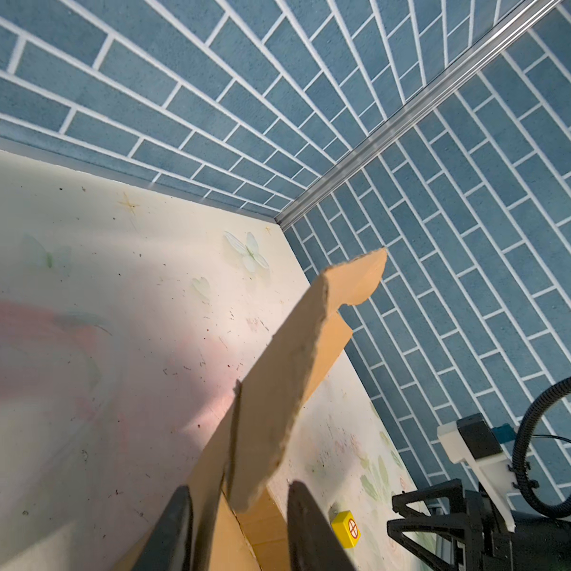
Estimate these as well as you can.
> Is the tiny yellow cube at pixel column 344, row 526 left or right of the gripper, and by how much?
Right by 13.8 centimeters
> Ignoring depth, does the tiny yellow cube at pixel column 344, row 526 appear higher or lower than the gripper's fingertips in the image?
Lower
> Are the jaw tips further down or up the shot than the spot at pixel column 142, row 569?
Up
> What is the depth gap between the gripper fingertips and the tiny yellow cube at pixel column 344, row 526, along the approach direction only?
18.7 centimeters
